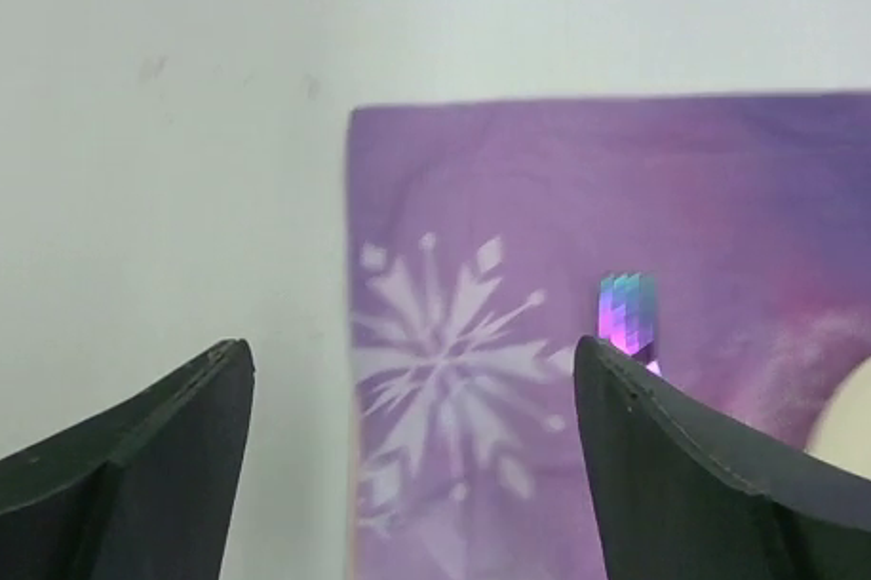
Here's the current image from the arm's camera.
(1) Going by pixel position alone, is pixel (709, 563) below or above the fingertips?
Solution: below
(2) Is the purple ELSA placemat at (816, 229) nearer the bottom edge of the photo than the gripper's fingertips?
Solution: no
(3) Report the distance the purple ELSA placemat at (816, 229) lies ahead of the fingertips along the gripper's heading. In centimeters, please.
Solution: 16.2 centimeters
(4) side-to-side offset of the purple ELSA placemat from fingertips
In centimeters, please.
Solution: 19.5 centimeters to the right
